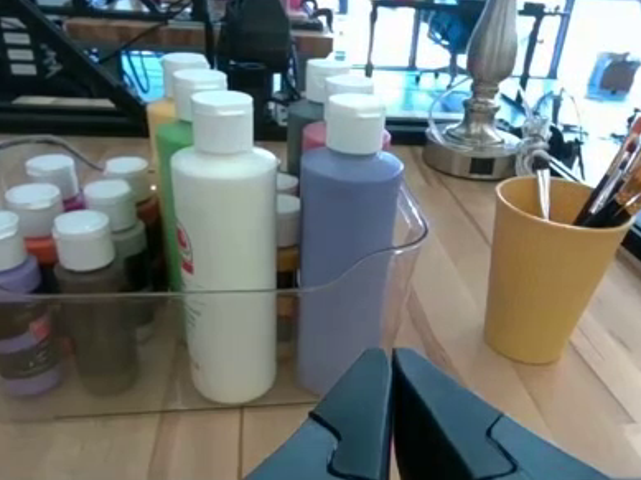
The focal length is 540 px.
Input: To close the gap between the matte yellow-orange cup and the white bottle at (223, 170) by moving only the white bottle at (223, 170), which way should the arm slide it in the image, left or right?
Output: right
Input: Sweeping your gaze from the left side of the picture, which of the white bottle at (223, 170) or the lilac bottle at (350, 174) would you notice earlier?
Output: the white bottle
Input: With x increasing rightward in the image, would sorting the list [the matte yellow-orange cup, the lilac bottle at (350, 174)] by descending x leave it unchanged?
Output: yes
